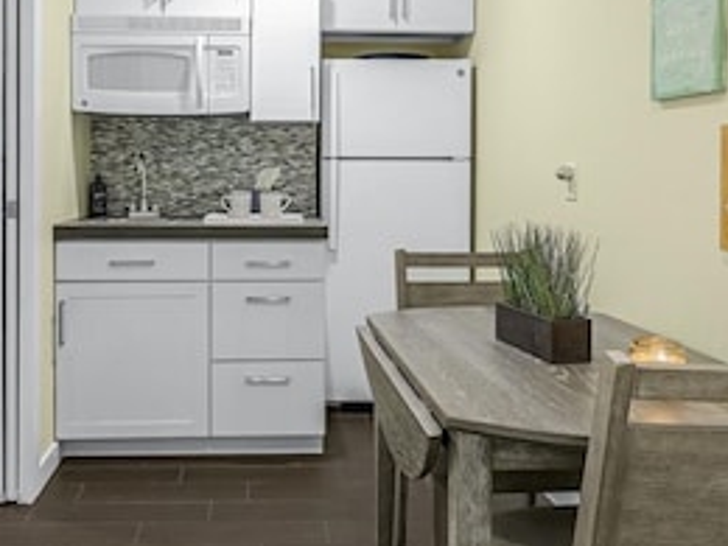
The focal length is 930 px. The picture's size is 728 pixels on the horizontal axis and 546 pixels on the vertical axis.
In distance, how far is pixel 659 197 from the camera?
2.55 meters

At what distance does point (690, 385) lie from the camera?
3.99 feet

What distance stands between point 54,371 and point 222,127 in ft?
4.91

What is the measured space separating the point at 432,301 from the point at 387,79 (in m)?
1.72

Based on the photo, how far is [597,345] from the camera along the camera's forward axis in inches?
92.2

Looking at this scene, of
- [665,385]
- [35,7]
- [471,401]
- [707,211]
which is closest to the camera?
[665,385]

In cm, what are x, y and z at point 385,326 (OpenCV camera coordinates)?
(5, 13, 244)

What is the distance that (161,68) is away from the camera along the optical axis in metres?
3.99

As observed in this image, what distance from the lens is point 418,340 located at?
227cm

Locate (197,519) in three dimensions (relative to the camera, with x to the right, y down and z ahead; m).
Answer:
(-0.56, 0.81, 3.14)

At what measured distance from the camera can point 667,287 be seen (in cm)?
252

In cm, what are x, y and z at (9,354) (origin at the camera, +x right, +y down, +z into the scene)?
(-124, 28, 320)

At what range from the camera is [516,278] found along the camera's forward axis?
2253mm

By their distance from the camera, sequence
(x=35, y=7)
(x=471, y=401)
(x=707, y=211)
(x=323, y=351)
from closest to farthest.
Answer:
(x=471, y=401) < (x=707, y=211) < (x=35, y=7) < (x=323, y=351)

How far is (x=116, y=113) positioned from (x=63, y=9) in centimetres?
52

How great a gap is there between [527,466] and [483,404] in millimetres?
128

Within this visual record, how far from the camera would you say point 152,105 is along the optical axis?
399 centimetres

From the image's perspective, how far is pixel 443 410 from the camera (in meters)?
1.64

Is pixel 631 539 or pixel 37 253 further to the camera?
pixel 37 253

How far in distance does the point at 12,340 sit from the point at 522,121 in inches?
83.9

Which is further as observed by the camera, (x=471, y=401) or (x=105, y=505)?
(x=105, y=505)

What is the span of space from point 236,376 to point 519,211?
1.33m

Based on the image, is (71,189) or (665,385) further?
(71,189)
